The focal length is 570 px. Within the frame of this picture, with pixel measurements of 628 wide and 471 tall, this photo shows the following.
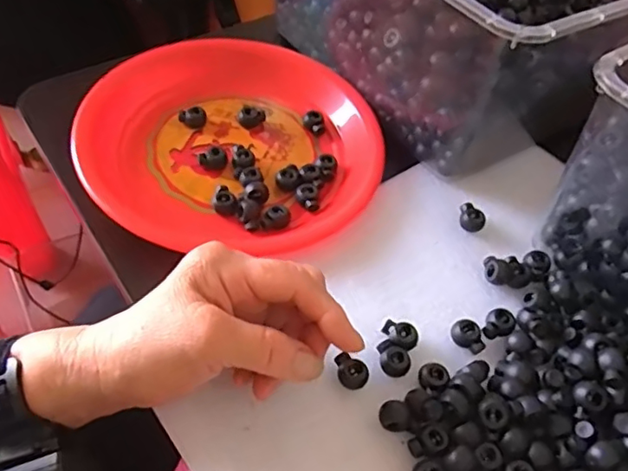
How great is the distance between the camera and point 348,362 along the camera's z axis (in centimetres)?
33.9

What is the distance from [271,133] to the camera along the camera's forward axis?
1.559 feet

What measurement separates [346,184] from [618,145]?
17.8 centimetres

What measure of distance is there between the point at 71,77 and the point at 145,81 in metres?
0.064

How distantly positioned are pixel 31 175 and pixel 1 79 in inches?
20.21

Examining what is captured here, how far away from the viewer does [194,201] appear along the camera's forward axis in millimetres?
411

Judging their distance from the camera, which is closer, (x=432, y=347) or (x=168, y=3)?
(x=432, y=347)

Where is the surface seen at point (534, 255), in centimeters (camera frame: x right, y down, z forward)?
(15.3, 1.4, 41.2)

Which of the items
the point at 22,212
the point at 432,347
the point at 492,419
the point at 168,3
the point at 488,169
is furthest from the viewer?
the point at 22,212

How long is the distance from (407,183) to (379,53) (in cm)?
10.3

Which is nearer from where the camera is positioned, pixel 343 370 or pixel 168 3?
pixel 343 370

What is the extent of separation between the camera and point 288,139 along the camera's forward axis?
0.470 meters

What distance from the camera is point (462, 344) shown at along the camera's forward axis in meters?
0.365

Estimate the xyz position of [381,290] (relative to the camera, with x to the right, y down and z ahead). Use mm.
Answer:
(45, 37, 390)

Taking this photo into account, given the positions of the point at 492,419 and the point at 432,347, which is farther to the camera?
the point at 432,347

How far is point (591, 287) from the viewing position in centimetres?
40.2

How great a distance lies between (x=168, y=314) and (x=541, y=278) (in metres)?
0.258

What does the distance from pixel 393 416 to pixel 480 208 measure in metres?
0.185

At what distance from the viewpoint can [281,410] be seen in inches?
13.06

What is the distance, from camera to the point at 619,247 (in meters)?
0.369

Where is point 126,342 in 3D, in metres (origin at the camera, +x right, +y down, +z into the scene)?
(-0.093, 0.053, 0.278)

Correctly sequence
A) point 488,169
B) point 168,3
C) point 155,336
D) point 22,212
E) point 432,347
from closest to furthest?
point 155,336 < point 432,347 < point 488,169 < point 168,3 < point 22,212

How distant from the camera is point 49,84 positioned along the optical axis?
18.42 inches
